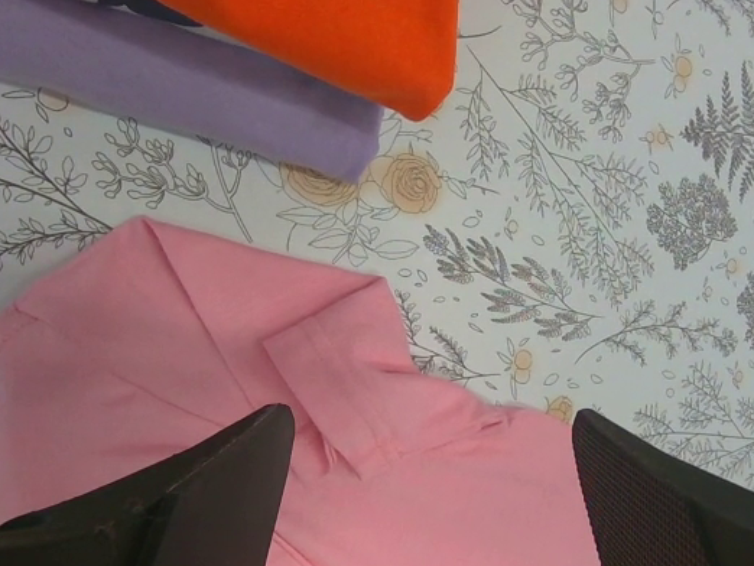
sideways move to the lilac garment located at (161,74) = 9.0 centimeters left.
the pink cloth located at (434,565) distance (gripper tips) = 15.7 centimeters.
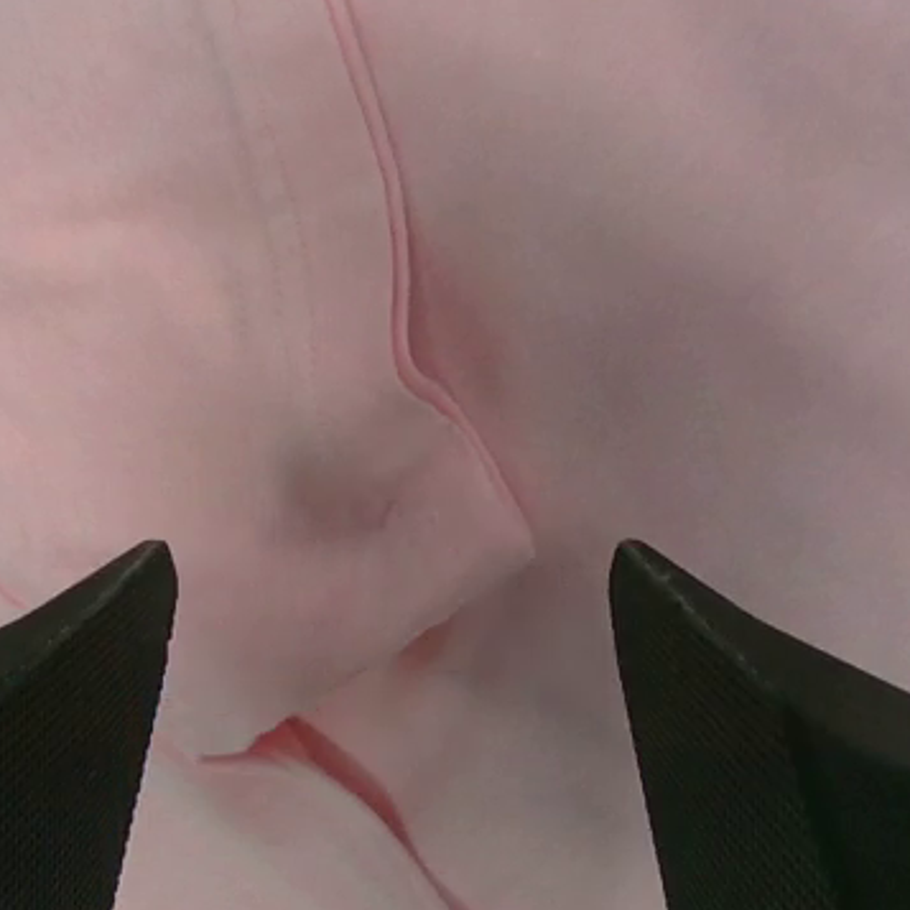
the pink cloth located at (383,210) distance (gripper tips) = 6.9 centimeters.
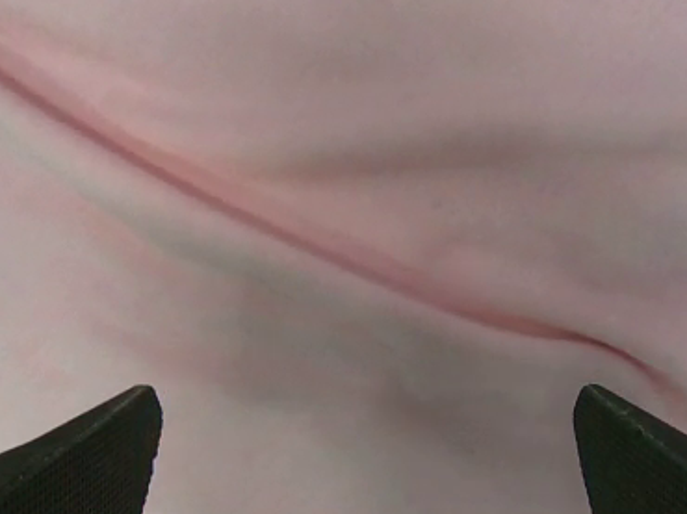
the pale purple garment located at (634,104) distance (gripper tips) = 8.7 centimeters.
